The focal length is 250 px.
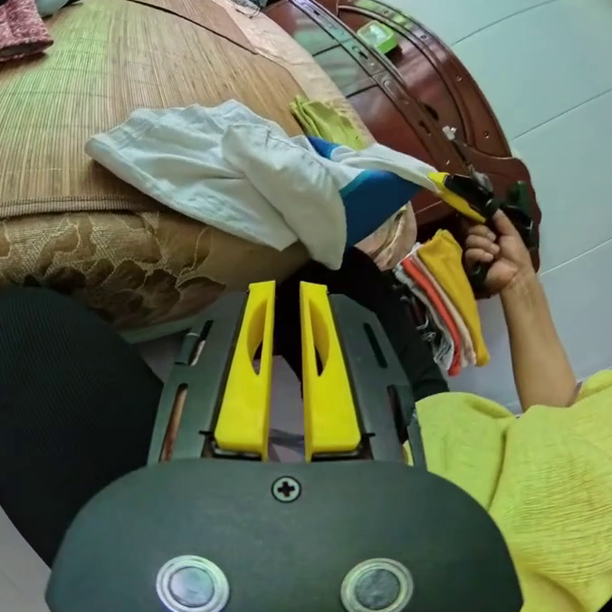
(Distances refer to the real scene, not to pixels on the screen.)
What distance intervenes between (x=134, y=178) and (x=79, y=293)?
0.124 metres

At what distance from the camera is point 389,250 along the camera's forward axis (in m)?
0.792

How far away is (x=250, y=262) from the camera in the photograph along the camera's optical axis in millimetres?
339

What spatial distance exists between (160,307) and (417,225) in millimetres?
939

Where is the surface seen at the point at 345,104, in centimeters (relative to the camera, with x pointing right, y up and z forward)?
(18.5, 85.8, 87.9)

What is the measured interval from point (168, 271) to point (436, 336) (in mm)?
806

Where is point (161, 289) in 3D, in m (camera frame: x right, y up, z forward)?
(-0.165, 0.018, 0.262)

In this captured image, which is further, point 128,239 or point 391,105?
point 391,105

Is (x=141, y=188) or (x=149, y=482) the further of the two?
(x=141, y=188)

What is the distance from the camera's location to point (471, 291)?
2.879ft

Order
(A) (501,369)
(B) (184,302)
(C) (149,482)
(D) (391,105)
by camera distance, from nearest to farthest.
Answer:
1. (C) (149,482)
2. (B) (184,302)
3. (D) (391,105)
4. (A) (501,369)

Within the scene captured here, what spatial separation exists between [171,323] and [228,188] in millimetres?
211

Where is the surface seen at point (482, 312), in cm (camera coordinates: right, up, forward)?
(89.4, -4.6, 112.5)

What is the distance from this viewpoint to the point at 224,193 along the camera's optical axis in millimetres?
281

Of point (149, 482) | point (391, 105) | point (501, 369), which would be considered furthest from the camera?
point (501, 369)

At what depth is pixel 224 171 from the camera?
0.276 metres

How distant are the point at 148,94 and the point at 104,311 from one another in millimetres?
326

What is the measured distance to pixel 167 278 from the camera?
0.258 m

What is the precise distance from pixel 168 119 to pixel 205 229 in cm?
17.2

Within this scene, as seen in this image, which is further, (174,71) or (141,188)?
(174,71)

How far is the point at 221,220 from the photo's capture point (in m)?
0.269

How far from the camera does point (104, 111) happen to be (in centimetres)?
19.0

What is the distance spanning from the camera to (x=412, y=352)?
40.5 centimetres
